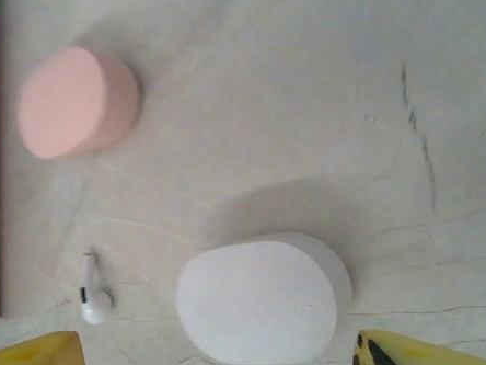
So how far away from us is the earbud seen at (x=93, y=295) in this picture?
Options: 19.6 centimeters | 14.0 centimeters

19.6 centimeters

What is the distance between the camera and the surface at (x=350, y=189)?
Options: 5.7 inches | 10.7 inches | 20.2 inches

5.7 inches

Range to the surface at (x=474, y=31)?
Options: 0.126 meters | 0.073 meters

0.126 meters

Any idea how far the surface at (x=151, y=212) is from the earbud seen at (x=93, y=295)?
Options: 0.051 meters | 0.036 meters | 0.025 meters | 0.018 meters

0.051 meters

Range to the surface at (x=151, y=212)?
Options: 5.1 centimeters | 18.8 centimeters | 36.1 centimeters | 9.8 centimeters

18.8 centimeters

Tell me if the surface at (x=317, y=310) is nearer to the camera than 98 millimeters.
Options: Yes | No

No

